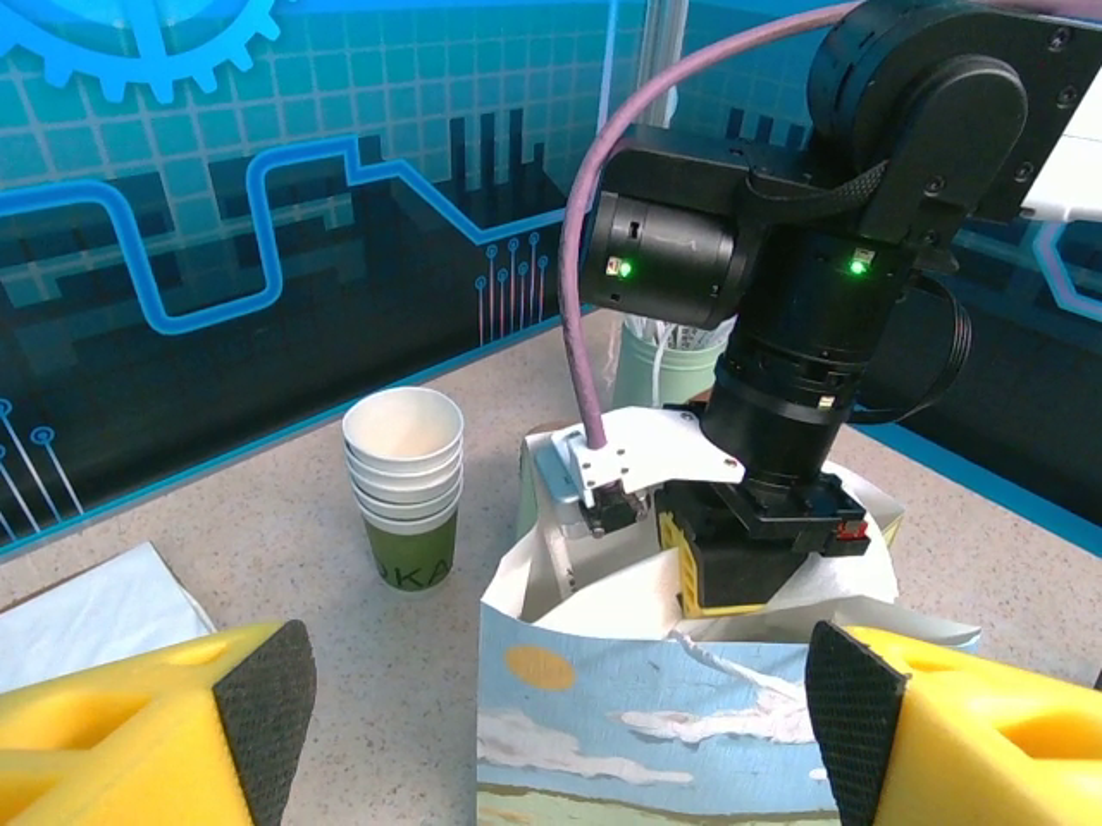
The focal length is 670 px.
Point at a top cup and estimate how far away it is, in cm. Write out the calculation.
Position in the image: (403, 429)
Endpoints: (343, 430), (462, 430)
Size in pixels = 462 - 343 = 119 px
Real size ~ 8.7 cm
Depth = focal length * real size / size in pixels = 670 * 8.7 / 119 = 49.0 cm
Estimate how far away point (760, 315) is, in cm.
26.5
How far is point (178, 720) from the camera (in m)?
0.064
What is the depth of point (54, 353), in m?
0.573
